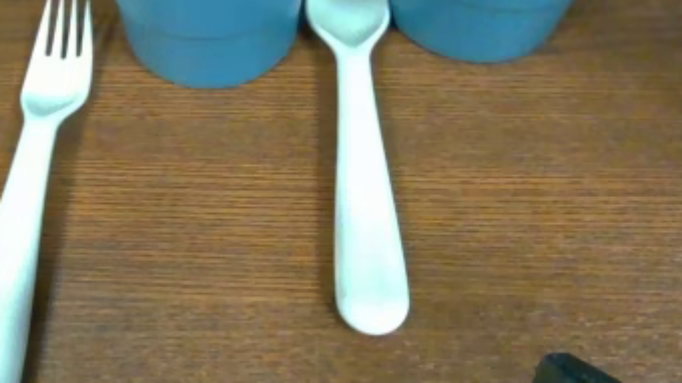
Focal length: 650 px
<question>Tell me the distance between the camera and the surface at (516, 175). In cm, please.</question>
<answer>Depth: 24.0 cm.</answer>
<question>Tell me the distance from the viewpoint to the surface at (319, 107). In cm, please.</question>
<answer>Depth: 24.5 cm.</answer>
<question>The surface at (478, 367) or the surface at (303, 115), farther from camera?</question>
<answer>The surface at (303, 115) is deeper.</answer>
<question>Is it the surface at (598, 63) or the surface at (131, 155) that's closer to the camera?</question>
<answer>The surface at (131, 155), by the look of it.</answer>
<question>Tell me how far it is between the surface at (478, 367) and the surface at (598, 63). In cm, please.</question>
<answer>Roughly 13.4 cm.</answer>
